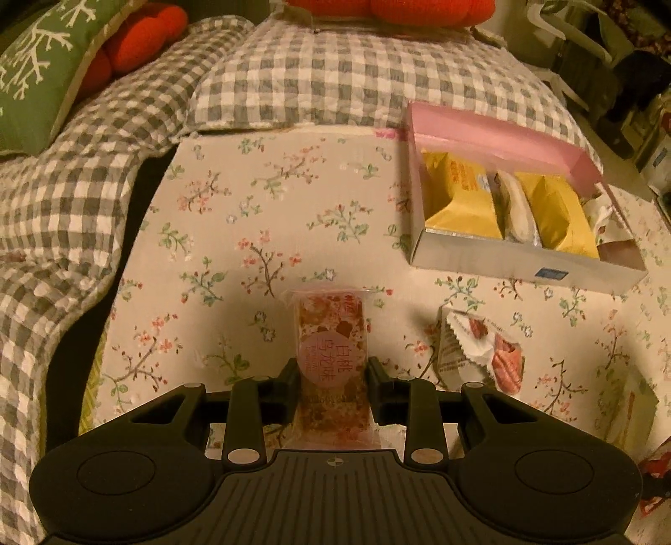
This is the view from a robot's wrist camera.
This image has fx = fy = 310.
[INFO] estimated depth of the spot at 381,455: 6.1 cm
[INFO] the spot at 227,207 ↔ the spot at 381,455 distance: 25.5 cm
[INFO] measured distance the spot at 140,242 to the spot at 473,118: 37.8 cm
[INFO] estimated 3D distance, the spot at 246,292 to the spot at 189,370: 7.2 cm
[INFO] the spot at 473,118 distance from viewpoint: 30.4 cm
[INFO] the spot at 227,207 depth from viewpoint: 26.5 cm
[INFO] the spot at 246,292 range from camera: 22.7 cm
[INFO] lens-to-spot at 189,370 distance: 19.5 cm
